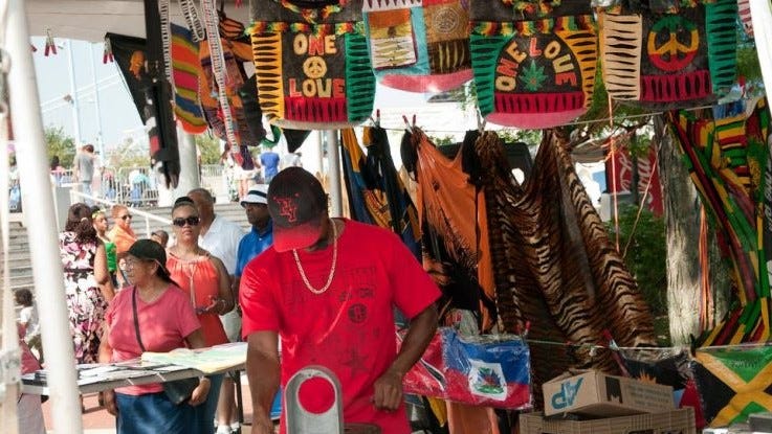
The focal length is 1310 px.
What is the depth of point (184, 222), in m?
8.125
